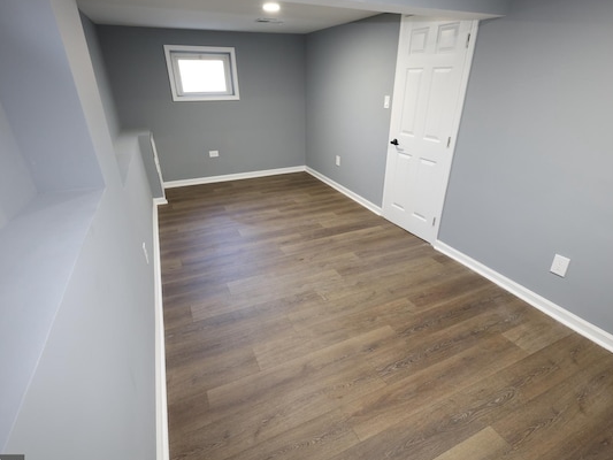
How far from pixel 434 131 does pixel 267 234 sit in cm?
193

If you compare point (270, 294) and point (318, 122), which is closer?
point (270, 294)

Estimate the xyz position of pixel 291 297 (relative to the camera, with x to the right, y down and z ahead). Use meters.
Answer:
(-0.11, 0.52, 2.45)

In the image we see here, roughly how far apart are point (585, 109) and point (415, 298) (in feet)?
5.22

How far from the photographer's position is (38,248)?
823 millimetres

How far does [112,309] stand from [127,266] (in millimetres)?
495

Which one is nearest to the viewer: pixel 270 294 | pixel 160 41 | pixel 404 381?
pixel 404 381

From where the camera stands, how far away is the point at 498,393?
168cm

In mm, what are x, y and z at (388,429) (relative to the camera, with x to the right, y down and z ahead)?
(399, 972, 1523)

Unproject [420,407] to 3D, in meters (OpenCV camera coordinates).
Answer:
(0.59, 0.92, 1.62)

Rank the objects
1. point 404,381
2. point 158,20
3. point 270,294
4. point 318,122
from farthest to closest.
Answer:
point 318,122
point 158,20
point 270,294
point 404,381

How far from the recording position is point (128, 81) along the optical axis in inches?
165

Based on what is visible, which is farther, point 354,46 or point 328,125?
point 328,125

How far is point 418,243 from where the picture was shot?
10.7 ft

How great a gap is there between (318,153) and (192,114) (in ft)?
6.37

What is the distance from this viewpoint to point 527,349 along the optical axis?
196 cm

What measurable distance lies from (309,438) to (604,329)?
6.50 ft

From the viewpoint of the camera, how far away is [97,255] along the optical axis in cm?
100

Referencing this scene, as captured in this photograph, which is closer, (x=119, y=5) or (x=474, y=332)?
(x=474, y=332)

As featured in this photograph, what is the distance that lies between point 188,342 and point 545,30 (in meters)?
2.99

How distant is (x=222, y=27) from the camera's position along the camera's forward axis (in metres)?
3.99

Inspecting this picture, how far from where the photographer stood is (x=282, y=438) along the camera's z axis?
149 centimetres

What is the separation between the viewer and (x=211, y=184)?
4990mm
